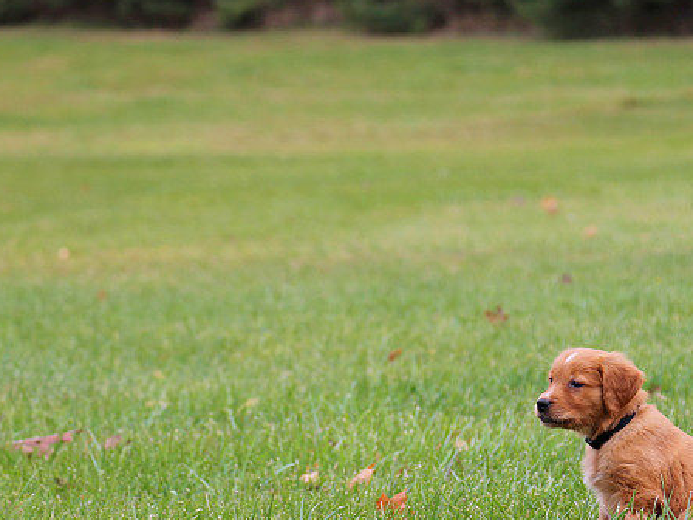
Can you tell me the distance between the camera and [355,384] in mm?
11111

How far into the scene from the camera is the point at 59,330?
16.0 meters

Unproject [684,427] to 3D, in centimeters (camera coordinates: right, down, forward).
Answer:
(134, 67, 896)

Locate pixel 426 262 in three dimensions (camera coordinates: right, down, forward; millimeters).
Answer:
(769, 22, 21867)

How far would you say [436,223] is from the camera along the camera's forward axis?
27794 mm

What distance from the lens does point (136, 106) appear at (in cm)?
6034

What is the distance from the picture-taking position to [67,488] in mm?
8703

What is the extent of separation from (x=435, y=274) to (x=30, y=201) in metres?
16.7

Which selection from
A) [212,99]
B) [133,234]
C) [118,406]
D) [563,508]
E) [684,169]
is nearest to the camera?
[563,508]

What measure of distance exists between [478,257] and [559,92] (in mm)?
39203

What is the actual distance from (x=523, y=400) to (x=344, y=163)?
106 ft

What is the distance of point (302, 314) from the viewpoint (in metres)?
16.1

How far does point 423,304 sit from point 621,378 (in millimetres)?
9283

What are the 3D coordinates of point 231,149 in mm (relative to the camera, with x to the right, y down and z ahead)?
(-2457, -2359, 48558)

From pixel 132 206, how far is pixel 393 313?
60.7ft

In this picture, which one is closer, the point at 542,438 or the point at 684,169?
the point at 542,438

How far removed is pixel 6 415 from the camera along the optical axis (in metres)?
11.0

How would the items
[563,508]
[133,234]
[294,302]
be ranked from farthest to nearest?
[133,234], [294,302], [563,508]

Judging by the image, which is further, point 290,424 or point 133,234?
point 133,234

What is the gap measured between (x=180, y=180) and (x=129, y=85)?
29122 millimetres

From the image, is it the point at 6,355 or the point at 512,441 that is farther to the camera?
the point at 6,355

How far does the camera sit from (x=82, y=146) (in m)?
50.3

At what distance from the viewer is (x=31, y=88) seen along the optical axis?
219 ft
